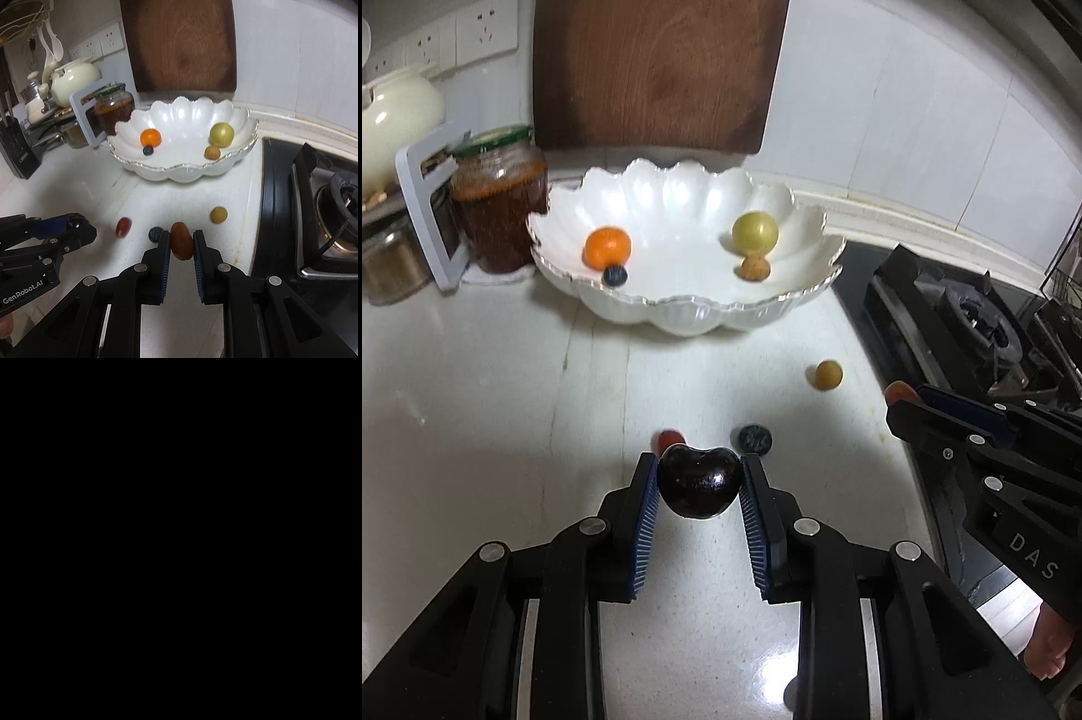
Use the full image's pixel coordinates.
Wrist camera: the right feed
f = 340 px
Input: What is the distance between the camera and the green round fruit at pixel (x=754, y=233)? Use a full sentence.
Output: The distance between the lens and the green round fruit at pixel (x=754, y=233) is 31.8 centimeters.
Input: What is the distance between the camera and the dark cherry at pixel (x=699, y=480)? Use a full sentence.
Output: The distance between the lens and the dark cherry at pixel (x=699, y=480) is 10.5 centimeters.
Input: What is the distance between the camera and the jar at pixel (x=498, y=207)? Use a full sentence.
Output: The distance between the lens and the jar at pixel (x=498, y=207) is 23.5 centimeters.
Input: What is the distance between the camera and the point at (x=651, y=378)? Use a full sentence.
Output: The distance between the lens and the point at (x=651, y=378) is 24.1 centimeters.
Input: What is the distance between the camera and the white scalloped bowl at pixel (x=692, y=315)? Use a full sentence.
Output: The distance between the lens and the white scalloped bowl at pixel (x=692, y=315) is 20.7 centimeters.
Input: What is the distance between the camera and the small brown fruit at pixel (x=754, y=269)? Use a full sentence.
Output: The distance between the lens and the small brown fruit at pixel (x=754, y=269) is 30.6 centimeters.
